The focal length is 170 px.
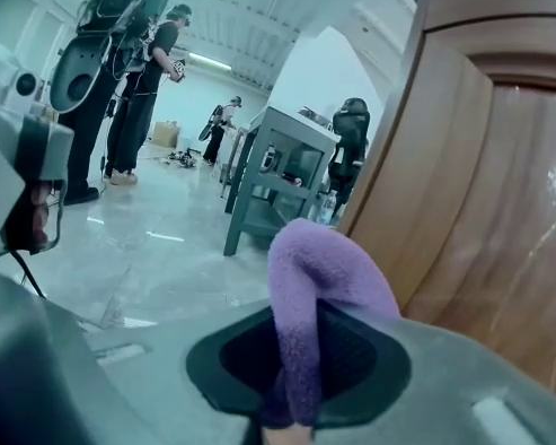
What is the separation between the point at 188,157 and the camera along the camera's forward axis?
279.8cm

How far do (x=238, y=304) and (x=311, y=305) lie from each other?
0.660 metres

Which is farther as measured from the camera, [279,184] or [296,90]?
[296,90]

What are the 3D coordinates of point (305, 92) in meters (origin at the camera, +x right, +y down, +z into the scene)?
(0.411, -2.306, 2.517)

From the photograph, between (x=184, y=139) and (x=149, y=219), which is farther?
(x=184, y=139)

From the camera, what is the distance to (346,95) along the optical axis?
9.521ft

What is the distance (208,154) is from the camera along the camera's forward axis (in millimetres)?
3653

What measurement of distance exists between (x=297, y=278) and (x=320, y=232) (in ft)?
0.094

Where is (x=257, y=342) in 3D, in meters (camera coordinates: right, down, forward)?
(-0.011, 0.057, 0.073)

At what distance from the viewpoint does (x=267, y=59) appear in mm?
3248

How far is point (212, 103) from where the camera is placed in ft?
13.908

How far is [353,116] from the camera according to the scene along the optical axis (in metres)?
1.381

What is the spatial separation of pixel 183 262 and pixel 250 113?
5.143m

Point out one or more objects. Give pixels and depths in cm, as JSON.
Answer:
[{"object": "grey table", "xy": [281, 166], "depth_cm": 141.9}, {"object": "cloth", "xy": [319, 286], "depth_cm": 8.8}]

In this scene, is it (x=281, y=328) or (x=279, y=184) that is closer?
(x=281, y=328)

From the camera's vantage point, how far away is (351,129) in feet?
4.685

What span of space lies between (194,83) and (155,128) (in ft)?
5.589

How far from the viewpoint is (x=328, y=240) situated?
9.2 centimetres
